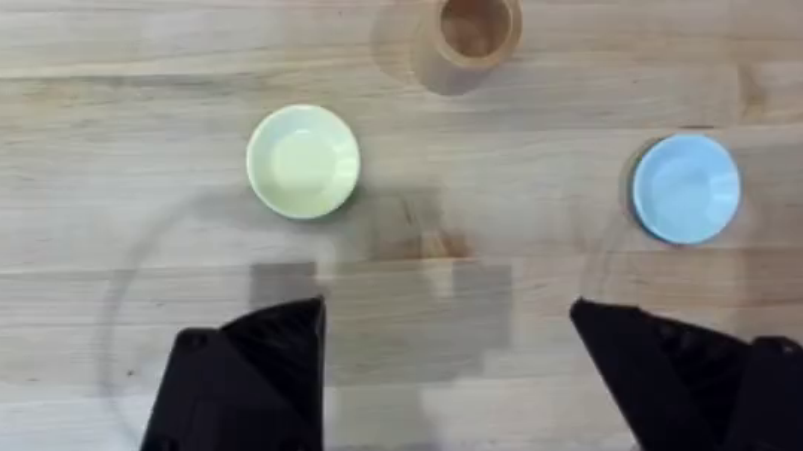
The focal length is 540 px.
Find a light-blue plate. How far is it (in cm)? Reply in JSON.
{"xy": [687, 188], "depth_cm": 40.0}
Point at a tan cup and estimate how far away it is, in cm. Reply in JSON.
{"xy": [470, 32], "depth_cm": 37.8}
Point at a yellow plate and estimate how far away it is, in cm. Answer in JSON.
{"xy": [304, 165], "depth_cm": 38.7}
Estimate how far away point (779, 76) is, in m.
0.404
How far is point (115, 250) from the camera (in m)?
0.389
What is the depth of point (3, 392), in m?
0.389
